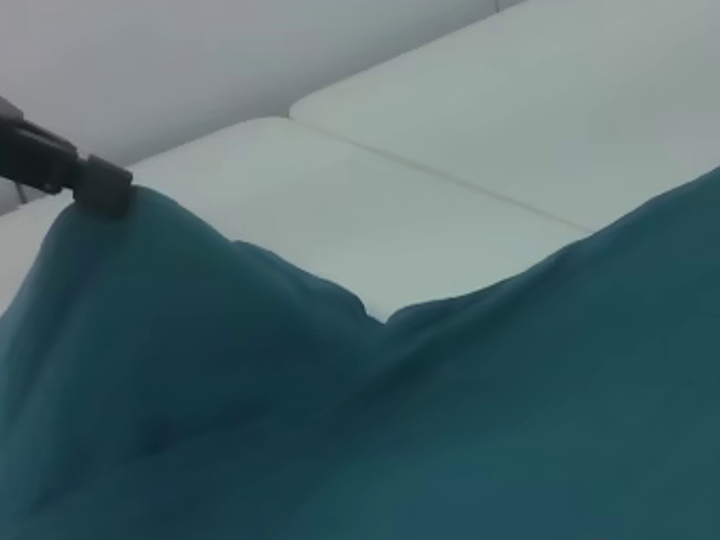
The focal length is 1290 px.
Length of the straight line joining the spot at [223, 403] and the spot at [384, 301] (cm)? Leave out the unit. 12.3
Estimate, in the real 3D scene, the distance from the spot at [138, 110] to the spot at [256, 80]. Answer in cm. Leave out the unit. 9.1
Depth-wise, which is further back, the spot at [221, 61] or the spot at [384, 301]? spot at [221, 61]
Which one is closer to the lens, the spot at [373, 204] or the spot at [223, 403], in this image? spot at [223, 403]
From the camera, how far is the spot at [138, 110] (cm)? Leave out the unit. 90.7
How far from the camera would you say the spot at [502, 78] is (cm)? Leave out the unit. 88.5
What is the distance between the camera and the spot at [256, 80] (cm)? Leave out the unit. 94.8
